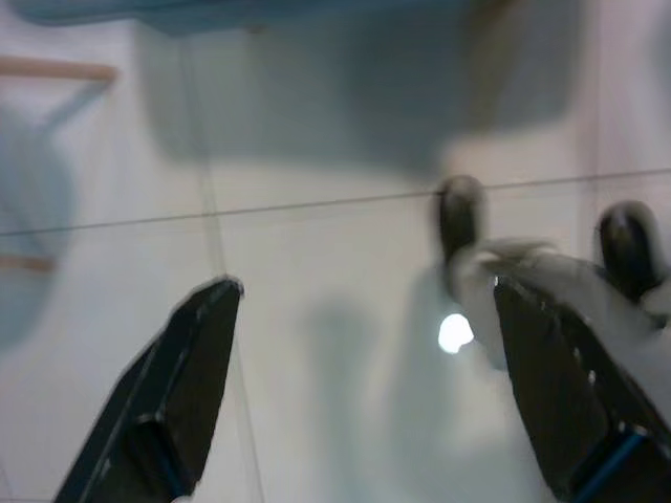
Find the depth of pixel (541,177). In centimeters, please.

61.0

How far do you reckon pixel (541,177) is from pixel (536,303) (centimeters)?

58.6

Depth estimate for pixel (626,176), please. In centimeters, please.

59.3

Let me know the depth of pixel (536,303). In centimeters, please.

9.3

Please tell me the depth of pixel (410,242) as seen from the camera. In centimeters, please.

64.2

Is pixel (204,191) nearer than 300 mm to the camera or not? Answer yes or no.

no

